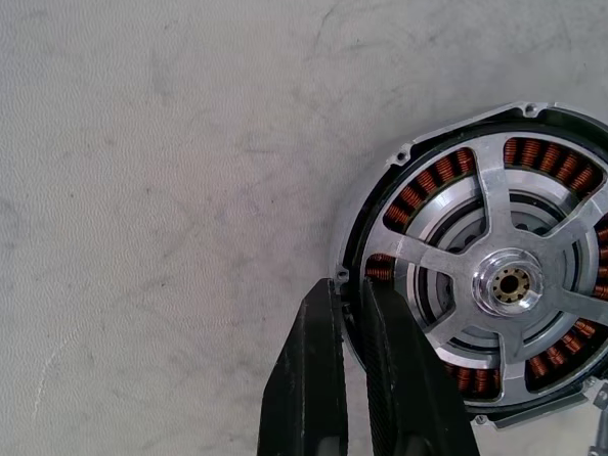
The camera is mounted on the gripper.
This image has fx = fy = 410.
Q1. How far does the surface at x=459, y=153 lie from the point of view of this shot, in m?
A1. 0.097 metres.

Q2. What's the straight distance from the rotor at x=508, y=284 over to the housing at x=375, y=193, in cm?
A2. Somewhere around 4.1 centimetres.

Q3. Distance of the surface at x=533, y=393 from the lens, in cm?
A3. Roughly 10.2 centimetres from the viewpoint.

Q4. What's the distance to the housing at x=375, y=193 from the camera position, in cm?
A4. Roughly 10.8 centimetres from the viewpoint.

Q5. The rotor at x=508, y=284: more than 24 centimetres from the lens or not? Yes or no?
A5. No

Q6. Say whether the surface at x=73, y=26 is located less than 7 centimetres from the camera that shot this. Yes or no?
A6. No

